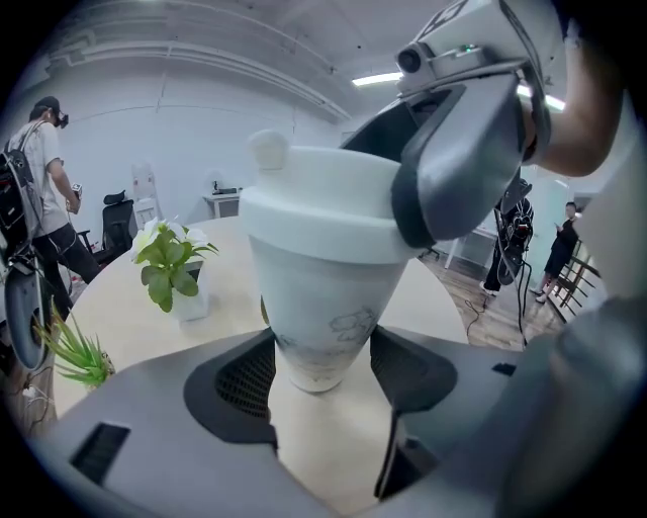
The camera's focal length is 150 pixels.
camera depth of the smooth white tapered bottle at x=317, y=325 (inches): 2.2
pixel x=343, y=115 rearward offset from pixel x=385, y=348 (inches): 111.8
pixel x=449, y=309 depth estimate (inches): 9.2
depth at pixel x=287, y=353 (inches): 3.2
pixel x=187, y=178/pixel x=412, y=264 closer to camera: pixel x=412, y=264
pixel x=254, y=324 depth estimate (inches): 7.6
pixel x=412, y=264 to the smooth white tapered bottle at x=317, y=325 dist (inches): 17.1
